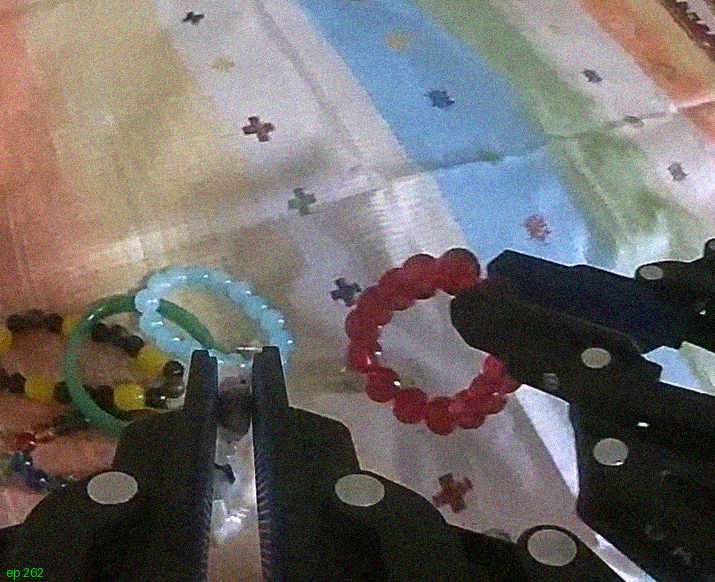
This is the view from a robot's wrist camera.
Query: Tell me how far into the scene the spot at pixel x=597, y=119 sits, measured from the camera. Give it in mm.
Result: 475 mm
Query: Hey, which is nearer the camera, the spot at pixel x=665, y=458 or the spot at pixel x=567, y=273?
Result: the spot at pixel x=665, y=458
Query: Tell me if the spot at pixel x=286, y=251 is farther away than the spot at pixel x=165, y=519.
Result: yes
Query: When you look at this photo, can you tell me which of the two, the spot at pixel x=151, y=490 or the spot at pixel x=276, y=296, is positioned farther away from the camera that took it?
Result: the spot at pixel x=276, y=296
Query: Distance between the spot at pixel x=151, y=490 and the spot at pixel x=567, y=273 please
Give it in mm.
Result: 125 mm
